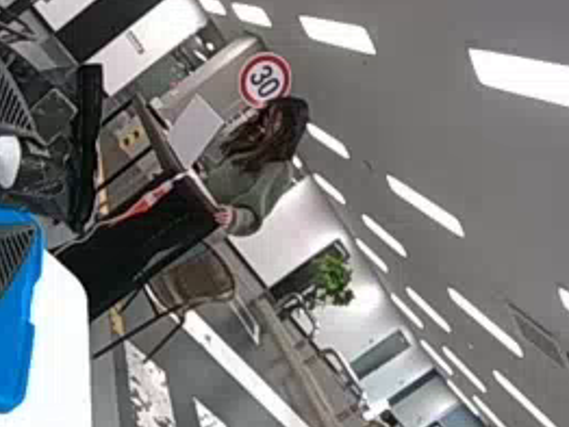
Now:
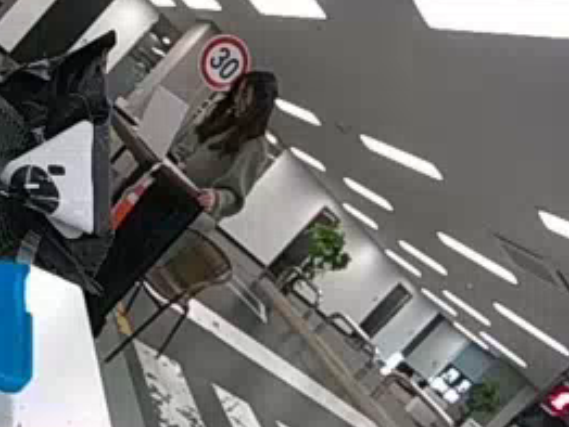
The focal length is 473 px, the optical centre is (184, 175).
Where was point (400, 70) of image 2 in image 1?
[441, 119]
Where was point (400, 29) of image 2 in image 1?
[449, 78]
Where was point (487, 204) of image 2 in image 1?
[505, 270]
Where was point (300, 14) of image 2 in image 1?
[350, 45]
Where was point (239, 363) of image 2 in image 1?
[224, 381]
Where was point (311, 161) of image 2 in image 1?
[332, 191]
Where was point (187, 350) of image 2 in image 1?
[176, 360]
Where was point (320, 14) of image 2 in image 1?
[369, 49]
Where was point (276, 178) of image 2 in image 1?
[294, 202]
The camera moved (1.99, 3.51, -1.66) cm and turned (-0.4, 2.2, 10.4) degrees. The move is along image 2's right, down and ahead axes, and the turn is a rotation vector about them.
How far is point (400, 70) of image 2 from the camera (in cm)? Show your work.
Same point in image 1: (441, 119)
Lens distortion: small
Without the rotation = (441, 119) rotated by (0.4, -2.2, -10.4) degrees = (404, 74)
Shift in x = 404 − 400 = 4 px, too small to triangulate
Depth by eye ≈ 377.0 cm
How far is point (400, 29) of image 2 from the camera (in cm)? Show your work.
Same point in image 1: (449, 78)
Lens distortion: small
Without the rotation = (449, 78) rotated by (0.4, -2.2, -10.4) degrees = (405, 33)
Shift in x = 405 − 400 = 5 px, too small to triangulate
Depth by eye ≈ 335.4 cm
